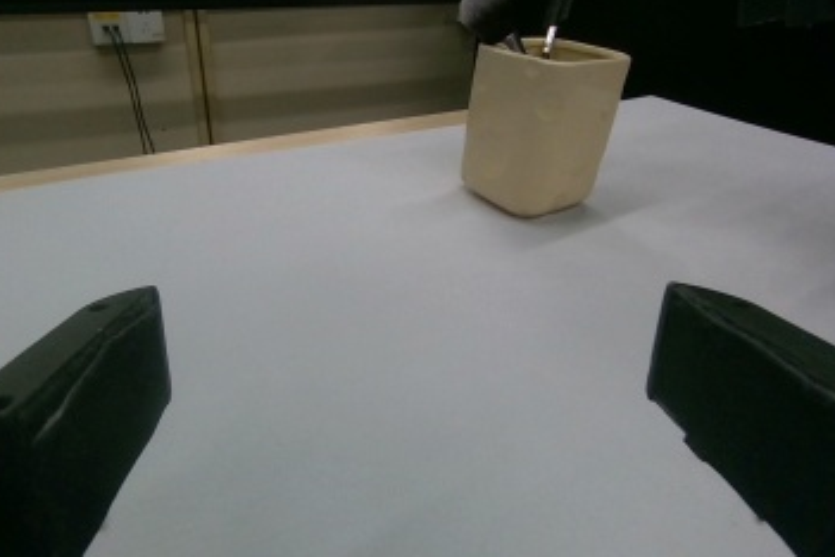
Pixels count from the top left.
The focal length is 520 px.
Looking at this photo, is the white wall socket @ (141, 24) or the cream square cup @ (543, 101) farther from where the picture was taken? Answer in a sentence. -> The white wall socket sits farther back.
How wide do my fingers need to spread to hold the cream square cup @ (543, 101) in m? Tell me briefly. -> 0.097 m, roughly.
